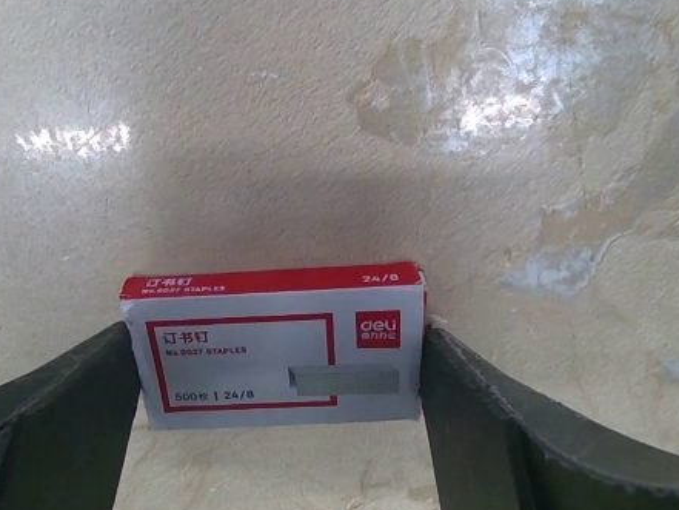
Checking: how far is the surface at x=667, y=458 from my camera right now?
around 8 cm
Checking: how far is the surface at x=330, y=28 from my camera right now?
around 12 cm
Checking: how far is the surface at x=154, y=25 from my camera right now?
around 12 cm
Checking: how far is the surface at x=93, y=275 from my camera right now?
around 14 cm
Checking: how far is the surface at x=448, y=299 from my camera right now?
around 15 cm
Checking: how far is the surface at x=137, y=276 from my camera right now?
around 14 cm
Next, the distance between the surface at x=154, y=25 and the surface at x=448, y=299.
around 9 cm
